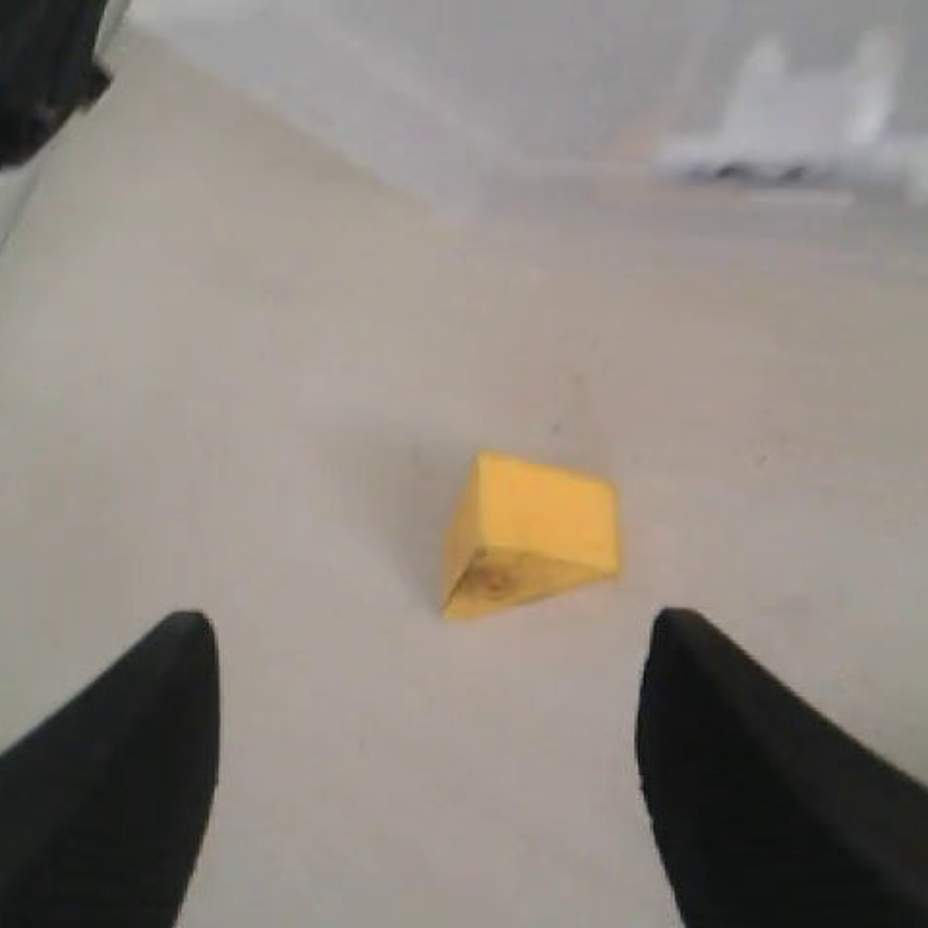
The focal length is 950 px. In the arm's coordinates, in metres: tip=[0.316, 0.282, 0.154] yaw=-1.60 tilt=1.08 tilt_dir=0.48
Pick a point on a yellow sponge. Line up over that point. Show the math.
Yellow sponge: at (532, 532)
Spot straight below the gripper: (870, 817)
Error right in the image ≈ -0.064 m
Error up in the image ≈ 0.076 m
Image right, in the arm's axes = (cos(yaw), sin(yaw)) = (cos(-1.60), sin(-1.60)) = (-0.029, -1.000)
Image up, in the arm's axes = (-sin(yaw), cos(yaw)) = (1.000, -0.029)
Move = error right × image right + error up × image up = -0.064 × (-0.029, -1.000) + 0.076 × (1.000, -0.029) = (0.078, 0.062) m
Goal = tip + move = (0.316, 0.282) + (0.078, 0.062) = (0.394, 0.344) m
Length of the move = √(0.078² + 0.062²) = 0.100 m
Lined up before the move (within 0.02 m)? 0.100 ≥ 0.02, so no
